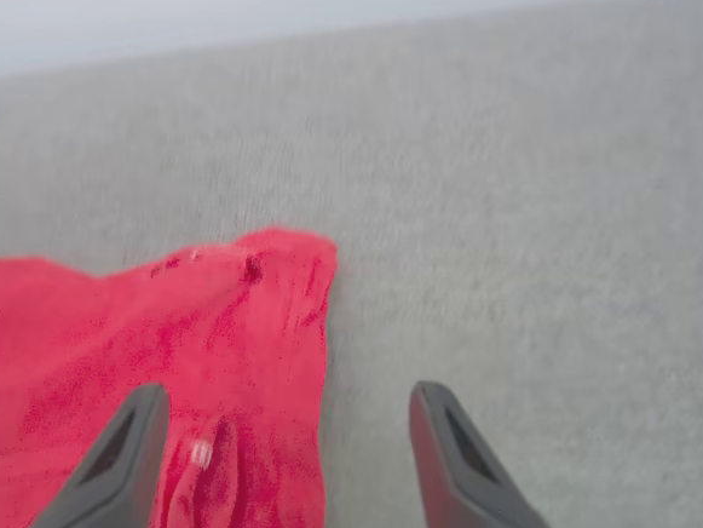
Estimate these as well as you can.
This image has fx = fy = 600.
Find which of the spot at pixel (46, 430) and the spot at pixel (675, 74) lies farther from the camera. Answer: The spot at pixel (675, 74) is the farther one.
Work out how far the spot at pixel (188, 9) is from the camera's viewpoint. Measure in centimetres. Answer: The camera is 51.8 centimetres from the spot at pixel (188, 9).
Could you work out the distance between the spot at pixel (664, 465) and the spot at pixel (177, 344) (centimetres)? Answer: Just about 17.6 centimetres.
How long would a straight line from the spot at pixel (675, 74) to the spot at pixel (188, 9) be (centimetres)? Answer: Close to 38.4 centimetres.
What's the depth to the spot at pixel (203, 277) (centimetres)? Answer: Looks like 22.8 centimetres.
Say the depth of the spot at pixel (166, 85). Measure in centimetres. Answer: The depth is 34.9 centimetres.
